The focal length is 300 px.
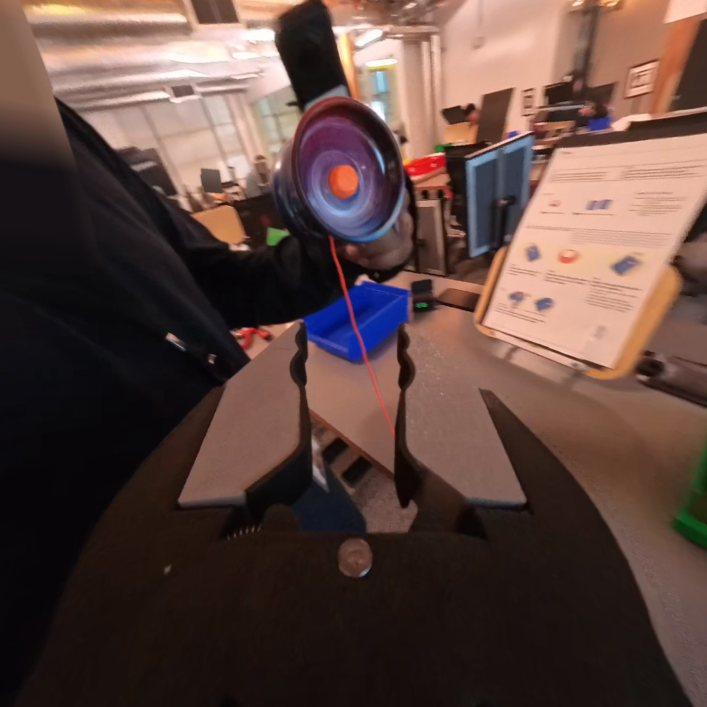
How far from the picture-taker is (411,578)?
0.155 feet

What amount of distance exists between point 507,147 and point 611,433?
2.766 feet

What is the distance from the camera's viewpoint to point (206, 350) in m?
0.267

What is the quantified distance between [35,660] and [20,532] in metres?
0.064

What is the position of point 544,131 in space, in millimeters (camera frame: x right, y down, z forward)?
(2129, -2483, 3314)

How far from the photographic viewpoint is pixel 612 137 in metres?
0.617

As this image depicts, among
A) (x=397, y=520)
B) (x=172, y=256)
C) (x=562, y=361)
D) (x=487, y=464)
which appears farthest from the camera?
(x=397, y=520)

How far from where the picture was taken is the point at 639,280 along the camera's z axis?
1.809ft

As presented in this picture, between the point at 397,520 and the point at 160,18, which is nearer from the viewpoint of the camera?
the point at 397,520

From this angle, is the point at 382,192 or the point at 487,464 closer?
the point at 487,464

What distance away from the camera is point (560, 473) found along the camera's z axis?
68 mm

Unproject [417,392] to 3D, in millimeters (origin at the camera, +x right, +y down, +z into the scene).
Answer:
(20, 12, 94)

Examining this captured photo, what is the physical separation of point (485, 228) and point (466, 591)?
1.156 m

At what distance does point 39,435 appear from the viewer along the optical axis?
5.98 inches

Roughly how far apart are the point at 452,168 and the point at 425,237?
5.328ft

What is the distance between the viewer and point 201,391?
240 mm

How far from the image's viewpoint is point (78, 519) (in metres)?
0.159
